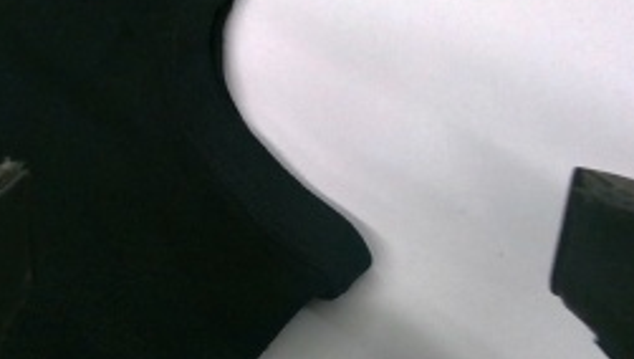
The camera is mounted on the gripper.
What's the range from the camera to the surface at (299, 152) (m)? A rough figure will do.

0.16 m

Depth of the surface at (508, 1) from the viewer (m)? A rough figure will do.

0.18 m

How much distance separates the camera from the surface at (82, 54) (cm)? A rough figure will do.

18 cm

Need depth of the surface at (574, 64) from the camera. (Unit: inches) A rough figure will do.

7 in

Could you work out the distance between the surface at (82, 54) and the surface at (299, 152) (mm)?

83 mm

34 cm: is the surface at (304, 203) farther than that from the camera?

nope

